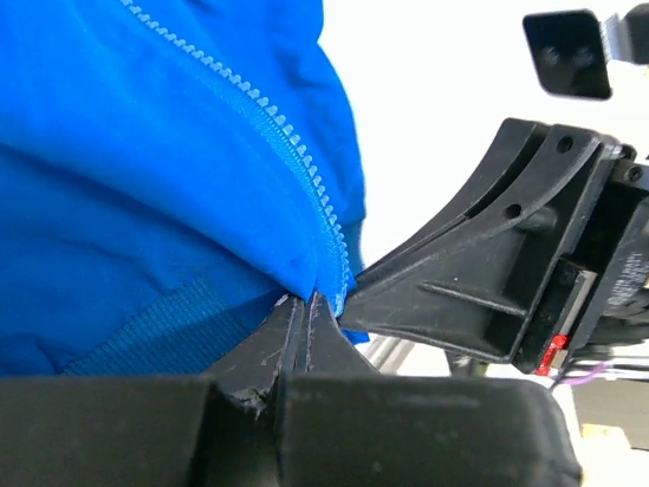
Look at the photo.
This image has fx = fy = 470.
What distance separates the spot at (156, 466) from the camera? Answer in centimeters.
Somewhere near 3.1 centimeters.
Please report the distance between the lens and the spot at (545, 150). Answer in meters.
About 0.191 meters from the camera.
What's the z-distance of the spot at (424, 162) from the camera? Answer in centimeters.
About 44.8 centimeters.
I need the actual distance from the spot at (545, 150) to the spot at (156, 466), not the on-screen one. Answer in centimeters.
They're about 19.8 centimeters apart.
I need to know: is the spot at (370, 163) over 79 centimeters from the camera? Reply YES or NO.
NO.
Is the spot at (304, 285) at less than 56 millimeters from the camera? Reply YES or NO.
NO.
